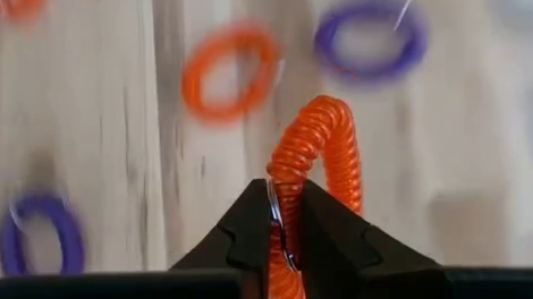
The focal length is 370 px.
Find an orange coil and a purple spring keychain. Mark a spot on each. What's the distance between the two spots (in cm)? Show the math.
Orange coil: at (20, 7), depth ≈ 22.2 cm
Purple spring keychain: at (378, 5), depth ≈ 21.4 cm
Offset across the image ≈ 21.4 cm
Depth offset = 22.2 − 21.4 = 0.8 cm
Distance = √(offset across the image² + depth offset²) = √(21.4² + 0.8²) = 21.4 cm
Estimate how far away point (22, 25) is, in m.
0.22
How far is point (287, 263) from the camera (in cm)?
9.9
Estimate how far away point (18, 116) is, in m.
0.21
